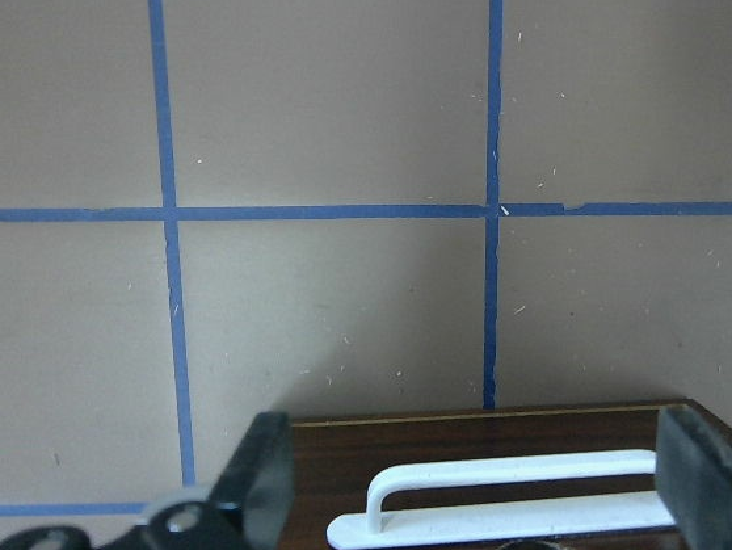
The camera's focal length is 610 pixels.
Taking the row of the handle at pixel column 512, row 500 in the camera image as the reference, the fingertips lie above it.
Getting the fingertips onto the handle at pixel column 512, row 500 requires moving 3.3 centimeters to the right, 14.2 centimeters down and 18.4 centimeters forward.
